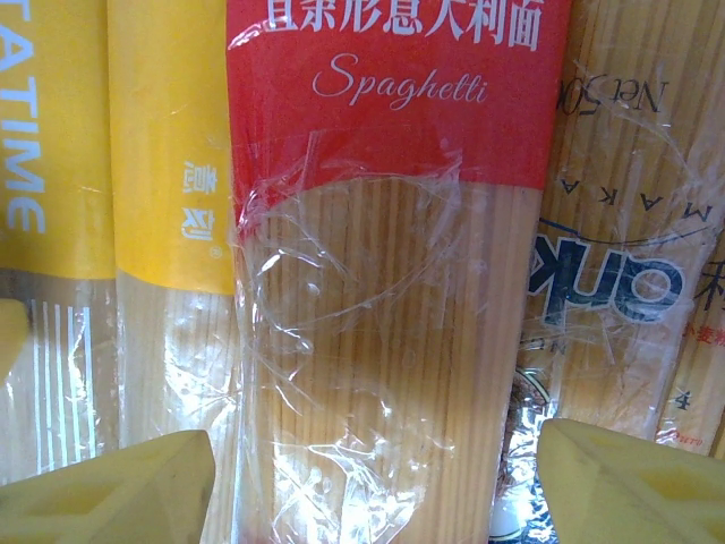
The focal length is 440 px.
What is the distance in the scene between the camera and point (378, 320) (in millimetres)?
104

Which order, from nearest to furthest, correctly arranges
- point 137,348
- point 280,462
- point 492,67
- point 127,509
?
point 127,509
point 492,67
point 280,462
point 137,348

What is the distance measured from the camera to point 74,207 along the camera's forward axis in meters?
0.156

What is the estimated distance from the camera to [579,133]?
0.108 meters

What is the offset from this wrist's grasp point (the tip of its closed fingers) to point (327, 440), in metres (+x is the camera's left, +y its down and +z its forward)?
(0.011, 0.006, 0.020)

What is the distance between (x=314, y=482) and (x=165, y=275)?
0.243 ft

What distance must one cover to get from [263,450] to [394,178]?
0.262 feet

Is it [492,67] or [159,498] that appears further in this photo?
[492,67]

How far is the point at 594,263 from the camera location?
11.1 centimetres

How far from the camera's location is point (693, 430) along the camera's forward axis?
0.412 ft

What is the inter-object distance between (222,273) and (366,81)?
69 millimetres

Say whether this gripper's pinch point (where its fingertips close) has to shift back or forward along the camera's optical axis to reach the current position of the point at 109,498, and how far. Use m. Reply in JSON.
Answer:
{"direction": "back", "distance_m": 0.028}

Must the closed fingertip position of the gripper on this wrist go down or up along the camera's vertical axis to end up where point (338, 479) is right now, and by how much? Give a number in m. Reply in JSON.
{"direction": "down", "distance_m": 0.018}

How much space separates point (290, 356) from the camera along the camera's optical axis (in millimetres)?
111

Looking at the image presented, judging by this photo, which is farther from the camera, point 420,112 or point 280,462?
point 280,462

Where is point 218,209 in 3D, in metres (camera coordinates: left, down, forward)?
(0.042, -0.018, 0.127)

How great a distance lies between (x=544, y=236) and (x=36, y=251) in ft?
0.570

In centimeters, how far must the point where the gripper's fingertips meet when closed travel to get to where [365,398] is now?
1.7

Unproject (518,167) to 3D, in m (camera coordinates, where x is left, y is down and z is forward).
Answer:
(-0.035, -0.024, 0.102)

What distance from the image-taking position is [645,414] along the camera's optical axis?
116 millimetres

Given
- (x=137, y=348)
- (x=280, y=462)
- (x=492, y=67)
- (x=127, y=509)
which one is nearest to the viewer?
(x=127, y=509)

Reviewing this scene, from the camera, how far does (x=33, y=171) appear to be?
15.3 cm

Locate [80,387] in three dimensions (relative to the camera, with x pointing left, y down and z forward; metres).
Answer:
(0.111, 0.045, 0.171)

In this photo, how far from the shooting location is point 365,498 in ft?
0.382

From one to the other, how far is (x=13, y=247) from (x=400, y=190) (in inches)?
5.99

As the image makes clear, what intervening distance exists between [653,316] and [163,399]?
0.149 meters
